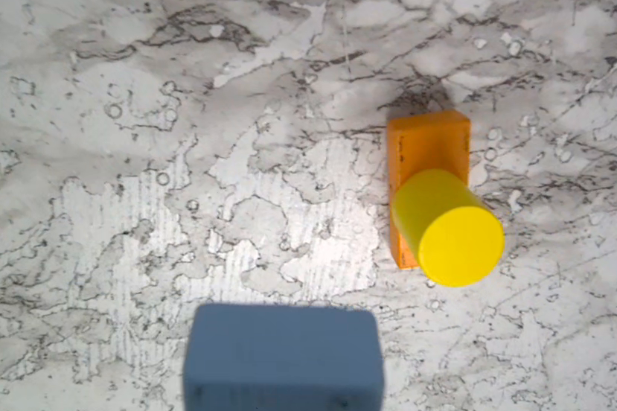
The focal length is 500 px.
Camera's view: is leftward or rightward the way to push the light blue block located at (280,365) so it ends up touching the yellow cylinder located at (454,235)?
Rightward.
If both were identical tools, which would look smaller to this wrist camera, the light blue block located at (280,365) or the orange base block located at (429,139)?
The orange base block.
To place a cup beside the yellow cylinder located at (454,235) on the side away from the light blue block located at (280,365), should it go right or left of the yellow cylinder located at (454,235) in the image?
Right.
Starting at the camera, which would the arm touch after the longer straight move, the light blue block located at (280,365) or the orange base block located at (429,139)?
The orange base block.
